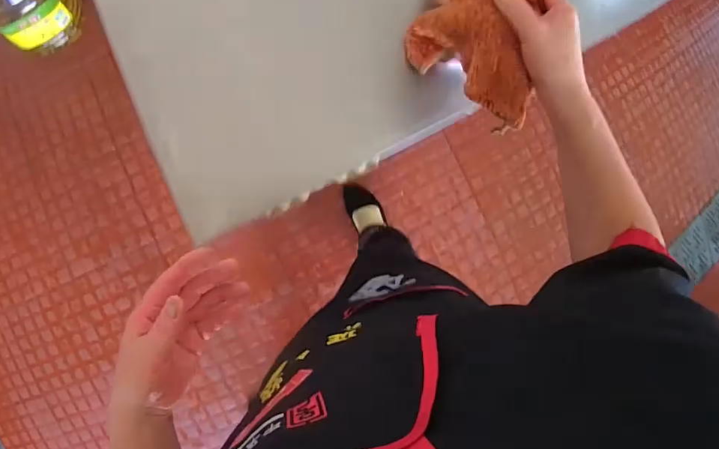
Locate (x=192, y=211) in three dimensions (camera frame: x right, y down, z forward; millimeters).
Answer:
(-184, -12, 492)

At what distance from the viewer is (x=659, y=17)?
1.586m

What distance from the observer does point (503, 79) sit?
1.269 ft

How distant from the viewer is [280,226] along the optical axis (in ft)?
4.176

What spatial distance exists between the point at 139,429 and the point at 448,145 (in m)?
1.207

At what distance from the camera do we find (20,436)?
3.835 feet

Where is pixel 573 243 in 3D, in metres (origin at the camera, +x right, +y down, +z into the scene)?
(0.202, 0.023, 0.402)

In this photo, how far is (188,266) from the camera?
0.359 m

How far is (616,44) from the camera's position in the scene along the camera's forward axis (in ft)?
4.856

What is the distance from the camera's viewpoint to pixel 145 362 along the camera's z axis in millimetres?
323

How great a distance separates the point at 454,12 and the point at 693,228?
68.79 inches

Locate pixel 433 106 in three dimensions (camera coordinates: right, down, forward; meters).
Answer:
(0.101, -0.152, 0.594)

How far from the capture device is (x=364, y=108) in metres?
0.563

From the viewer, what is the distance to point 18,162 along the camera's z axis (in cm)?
116.2
